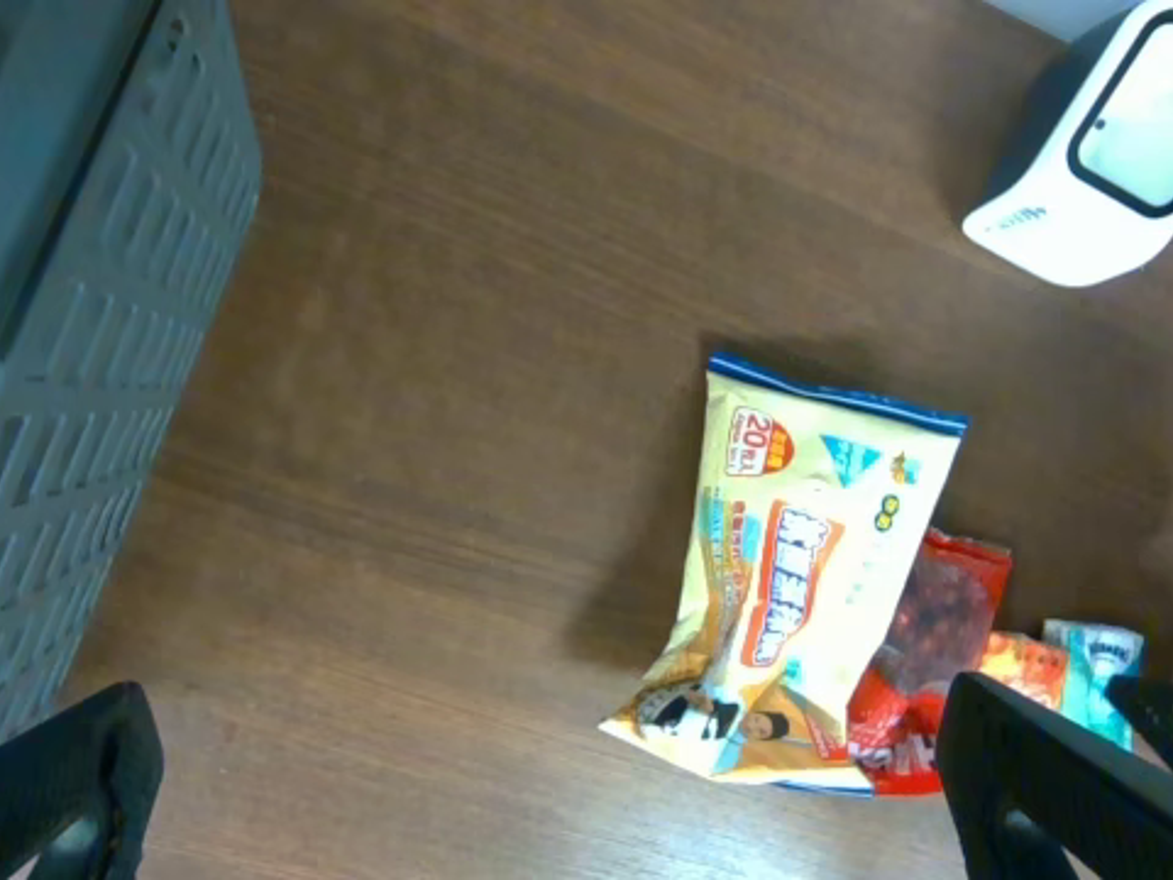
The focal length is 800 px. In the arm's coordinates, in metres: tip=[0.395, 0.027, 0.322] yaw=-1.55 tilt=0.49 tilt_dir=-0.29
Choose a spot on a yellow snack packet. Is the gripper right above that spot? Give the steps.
Yellow snack packet: pixel (827, 460)
Spot straight below the gripper: (455, 511)
Gap right in the picture ≈ 0.194 m
Gap up in the picture ≈ 0.028 m
Picture right, in the arm's axes = (cos(yaw), sin(yaw)) = (cos(-1.55), sin(-1.55)) = (0.021, -1.000)
Picture up, in the arm's axes = (-sin(yaw), cos(yaw)) = (1.000, 0.021)
Move = gap right * picture right + gap up * picture up = 0.194 * (0.021, -1.000) + 0.028 * (1.000, 0.021) = (0.032, -0.193) m
New position = tip + move = (0.395, 0.027) + (0.032, -0.193) = (0.427, -0.166) m
Distance to move = sqrt(0.032^2 + (-0.193)^2) = 0.196 m
Lined up (within 0.02 m)? 0.196 >= 0.02, so no
